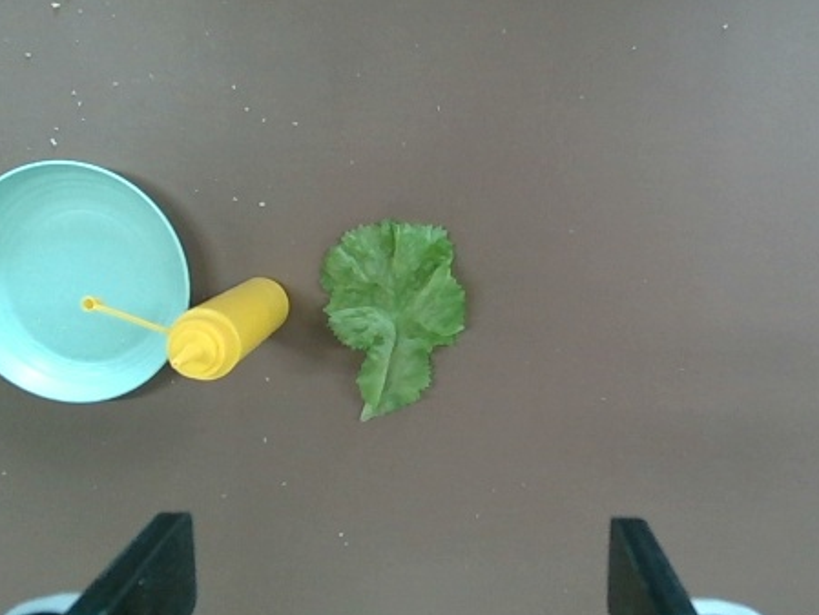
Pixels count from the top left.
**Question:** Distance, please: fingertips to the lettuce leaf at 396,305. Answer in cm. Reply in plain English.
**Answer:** The fingertips are 41.6 centimeters from the lettuce leaf at 396,305.

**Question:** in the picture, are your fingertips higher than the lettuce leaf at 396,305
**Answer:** No.

